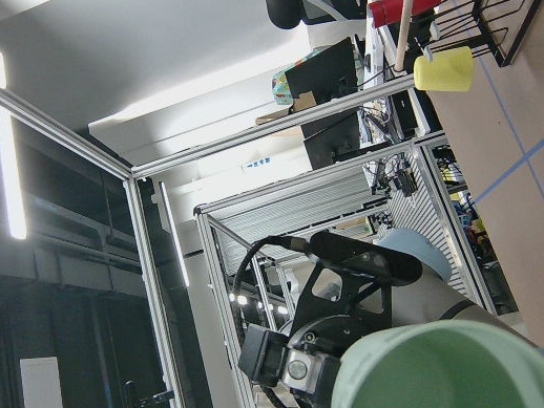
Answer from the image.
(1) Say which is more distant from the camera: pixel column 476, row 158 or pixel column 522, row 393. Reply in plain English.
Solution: Comparing pixel column 476, row 158 with pixel column 522, row 393, the object at greater depth is pixel column 476, row 158.
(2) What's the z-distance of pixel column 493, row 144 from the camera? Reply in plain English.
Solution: Seen from the camera, pixel column 493, row 144 lies at a depth of 41.9 in.
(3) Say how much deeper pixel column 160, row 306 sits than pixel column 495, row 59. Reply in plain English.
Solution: Pixel column 160, row 306 is farther from the camera than pixel column 495, row 59 by 19.0 in.
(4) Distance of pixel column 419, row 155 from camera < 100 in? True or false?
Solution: True.
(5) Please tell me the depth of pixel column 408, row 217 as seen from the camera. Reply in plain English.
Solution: In camera coordinates, pixel column 408, row 217 has a depth of 99.2 in.
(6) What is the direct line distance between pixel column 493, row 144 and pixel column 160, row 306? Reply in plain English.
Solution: The real-world distance between pixel column 493, row 144 and pixel column 160, row 306 is approximately 37.3 in.
